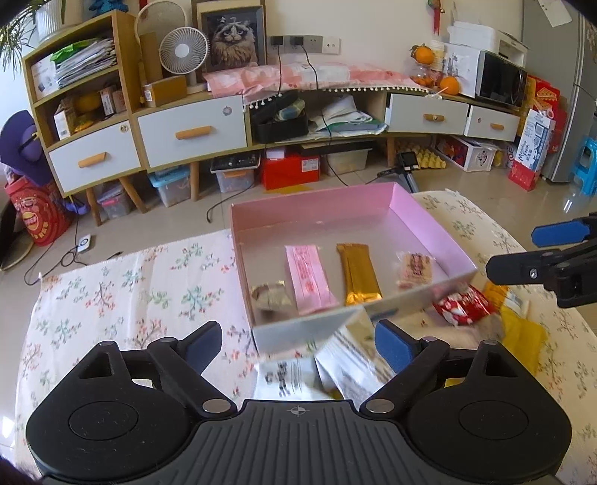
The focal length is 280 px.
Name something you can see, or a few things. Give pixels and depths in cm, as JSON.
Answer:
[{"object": "flowered cloth", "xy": [131, 280], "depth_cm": 32.4}, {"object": "white printed packet", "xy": [291, 379], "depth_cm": 19.7}]

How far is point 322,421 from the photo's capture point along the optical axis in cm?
5.5

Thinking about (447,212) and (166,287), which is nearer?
(166,287)

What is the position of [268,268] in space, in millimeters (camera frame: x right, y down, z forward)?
(-38, 12, 335)

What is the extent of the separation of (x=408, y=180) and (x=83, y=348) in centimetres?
114.8

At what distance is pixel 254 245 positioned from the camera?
362 millimetres

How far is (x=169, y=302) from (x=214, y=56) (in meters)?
1.04

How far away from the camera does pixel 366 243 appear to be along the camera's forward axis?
1.207 feet

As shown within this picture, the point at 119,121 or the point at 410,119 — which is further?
the point at 410,119

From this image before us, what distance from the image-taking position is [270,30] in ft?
2.82

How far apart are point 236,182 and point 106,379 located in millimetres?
1062

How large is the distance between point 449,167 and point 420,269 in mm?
1293

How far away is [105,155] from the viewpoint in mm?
761

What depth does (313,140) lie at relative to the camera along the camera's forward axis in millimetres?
971

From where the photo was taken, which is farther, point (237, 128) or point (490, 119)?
point (490, 119)

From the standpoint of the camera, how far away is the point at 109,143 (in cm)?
74.2

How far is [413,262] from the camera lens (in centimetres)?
30.6

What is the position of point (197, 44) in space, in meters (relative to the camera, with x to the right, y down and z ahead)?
(-0.353, -0.740, 0.708)
